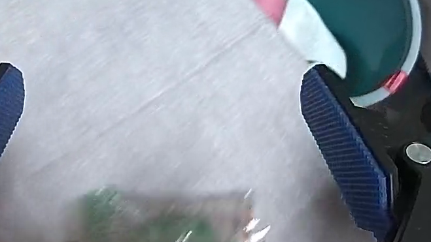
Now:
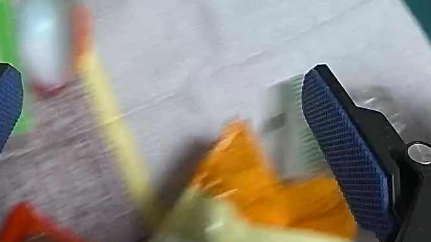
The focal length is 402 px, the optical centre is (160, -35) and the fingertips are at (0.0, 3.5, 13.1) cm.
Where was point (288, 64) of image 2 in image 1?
[95, 169]
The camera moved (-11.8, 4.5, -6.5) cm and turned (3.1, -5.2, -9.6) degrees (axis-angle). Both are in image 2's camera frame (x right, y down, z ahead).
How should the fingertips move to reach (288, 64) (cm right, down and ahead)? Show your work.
Match in image 1: (95, 169)
Lens distortion: too large to triangulate
Depth ≈ 25.0 cm
Right of the camera ≈ 8.4 cm
Down from the camera ≈ 6.6 cm
Offset = (right, down, depth) - fingertips = (8.4, 6.6, 25.0) - (0.0, 3.5, 13.1) = (8.4, 3.1, 11.9) cm
If I closed now, would that point be between the fingertips? no
